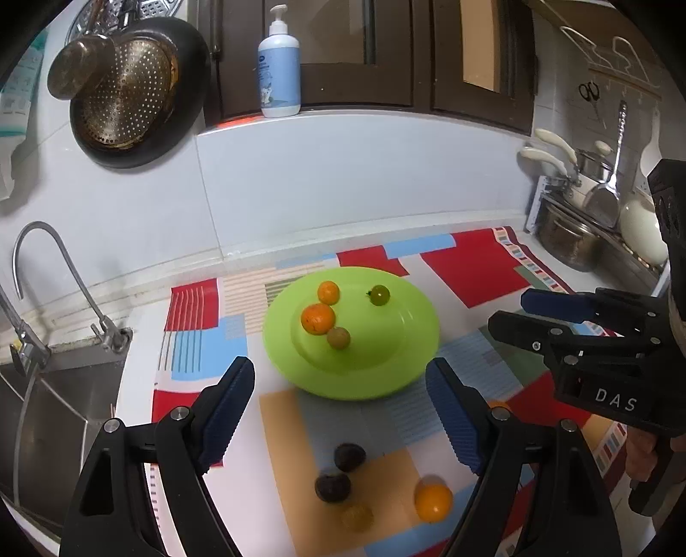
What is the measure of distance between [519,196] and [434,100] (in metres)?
0.322

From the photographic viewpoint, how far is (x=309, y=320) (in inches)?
12.07

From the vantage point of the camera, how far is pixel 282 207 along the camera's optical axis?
1.270 ft

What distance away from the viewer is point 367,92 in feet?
1.176

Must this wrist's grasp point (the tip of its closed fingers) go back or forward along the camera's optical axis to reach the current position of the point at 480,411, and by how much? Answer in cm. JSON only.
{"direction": "back", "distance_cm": 5.9}

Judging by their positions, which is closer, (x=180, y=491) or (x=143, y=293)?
(x=180, y=491)

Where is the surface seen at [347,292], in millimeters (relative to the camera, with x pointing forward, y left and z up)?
(383, -12, -2)

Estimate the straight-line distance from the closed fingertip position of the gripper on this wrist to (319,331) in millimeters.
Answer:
180

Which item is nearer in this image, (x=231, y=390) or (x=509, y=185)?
(x=231, y=390)

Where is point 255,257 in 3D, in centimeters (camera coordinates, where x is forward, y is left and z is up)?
(40.9, 13.6, 5.4)

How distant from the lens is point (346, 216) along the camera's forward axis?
0.431 metres

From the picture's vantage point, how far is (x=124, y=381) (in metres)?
0.259

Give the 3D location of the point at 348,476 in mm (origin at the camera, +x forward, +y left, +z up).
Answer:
(196, -8, -169)

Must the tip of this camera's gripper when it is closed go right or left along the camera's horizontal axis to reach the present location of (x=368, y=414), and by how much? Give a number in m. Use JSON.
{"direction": "right", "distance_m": 0.029}

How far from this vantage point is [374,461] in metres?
0.207

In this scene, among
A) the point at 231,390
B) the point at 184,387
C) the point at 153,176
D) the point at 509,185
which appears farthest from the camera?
the point at 509,185

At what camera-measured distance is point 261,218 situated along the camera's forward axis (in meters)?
0.388

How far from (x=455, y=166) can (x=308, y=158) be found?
0.279 metres

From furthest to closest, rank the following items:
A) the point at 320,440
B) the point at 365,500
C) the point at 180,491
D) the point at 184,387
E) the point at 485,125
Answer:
the point at 485,125 > the point at 184,387 > the point at 320,440 > the point at 365,500 > the point at 180,491

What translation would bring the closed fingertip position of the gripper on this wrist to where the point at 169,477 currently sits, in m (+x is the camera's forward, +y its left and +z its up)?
(-0.086, 0.044, -0.013)

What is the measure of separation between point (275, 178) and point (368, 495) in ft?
1.331

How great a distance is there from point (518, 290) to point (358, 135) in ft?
1.226

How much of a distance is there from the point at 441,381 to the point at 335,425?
0.591ft

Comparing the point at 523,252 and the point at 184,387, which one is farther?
the point at 523,252

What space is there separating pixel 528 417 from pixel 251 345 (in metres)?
0.351

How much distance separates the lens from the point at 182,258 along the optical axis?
1.246 ft

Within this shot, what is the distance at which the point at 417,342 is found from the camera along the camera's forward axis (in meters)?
0.301
